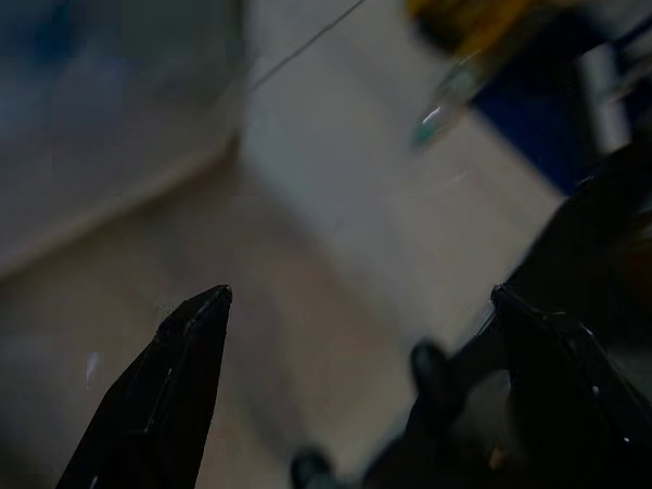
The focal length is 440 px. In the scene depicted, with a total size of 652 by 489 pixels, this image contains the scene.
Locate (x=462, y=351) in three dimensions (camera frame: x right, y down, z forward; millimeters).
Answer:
(219, 171, 689)

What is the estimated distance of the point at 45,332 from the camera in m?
0.739

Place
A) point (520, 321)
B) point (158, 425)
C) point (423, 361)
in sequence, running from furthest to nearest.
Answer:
point (423, 361)
point (520, 321)
point (158, 425)

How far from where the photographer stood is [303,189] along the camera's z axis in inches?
28.93

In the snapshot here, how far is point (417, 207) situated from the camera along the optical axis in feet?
2.373

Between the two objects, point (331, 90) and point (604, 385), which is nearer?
point (604, 385)

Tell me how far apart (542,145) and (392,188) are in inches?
12.03

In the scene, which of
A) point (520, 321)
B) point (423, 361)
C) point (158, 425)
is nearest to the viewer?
point (158, 425)

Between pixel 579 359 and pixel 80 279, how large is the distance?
0.818 meters

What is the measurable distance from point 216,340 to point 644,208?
3.046 ft

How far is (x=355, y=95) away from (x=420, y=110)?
0.382 ft

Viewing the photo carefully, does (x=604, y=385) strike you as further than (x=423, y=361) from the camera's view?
No

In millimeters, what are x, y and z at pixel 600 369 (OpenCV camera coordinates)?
(48, 22, 75)

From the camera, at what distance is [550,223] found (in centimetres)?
74.8

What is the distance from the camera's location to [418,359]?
642 mm

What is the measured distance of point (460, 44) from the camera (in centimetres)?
73.0

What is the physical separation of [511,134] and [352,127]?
0.292m

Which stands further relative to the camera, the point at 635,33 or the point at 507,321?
the point at 635,33

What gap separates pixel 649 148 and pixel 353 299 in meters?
0.635

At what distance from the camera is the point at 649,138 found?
2.588ft

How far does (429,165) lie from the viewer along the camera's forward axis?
0.733 m

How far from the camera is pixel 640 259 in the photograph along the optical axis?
0.736 metres

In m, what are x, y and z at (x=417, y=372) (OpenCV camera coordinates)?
(0.135, 0.190, 0.640)
